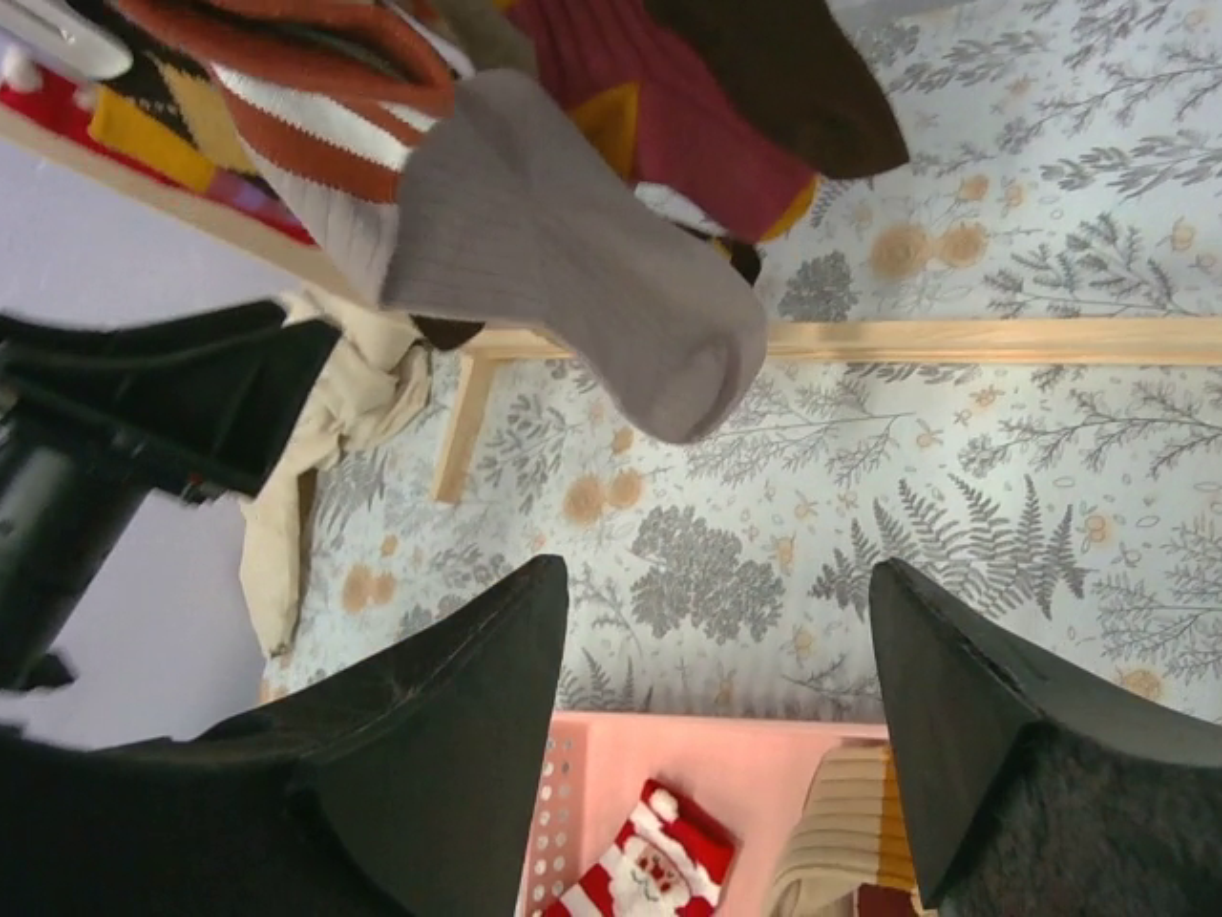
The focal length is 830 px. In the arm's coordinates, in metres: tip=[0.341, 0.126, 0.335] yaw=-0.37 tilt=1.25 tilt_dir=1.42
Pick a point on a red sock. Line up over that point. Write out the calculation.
Red sock: at (661, 870)
Going straight down, the gripper lands at: (1085, 673)
Gap right in the picture ~ -0.249 m
Gap up in the picture ~ -0.107 m
Picture right, in the arm's axes = (cos(yaw), sin(yaw)) = (cos(-0.37), sin(-0.37)) = (0.932, -0.362)
Picture up, in the arm's axes = (-sin(yaw), cos(yaw)) = (0.362, 0.932)
Move = gap right * picture right + gap up * picture up = -0.249 * (0.932, -0.362) + (-0.107) * (0.362, 0.932) = (-0.271, -0.010) m
Goal = tip + move = (0.341, 0.126) + (-0.271, -0.010) = (0.070, 0.116) m
Length of the move = sqrt((-0.271)**2 + (-0.010)**2) = 0.271 m
Lined up before the move (within 0.02 m)? 0.271 >= 0.02, so no
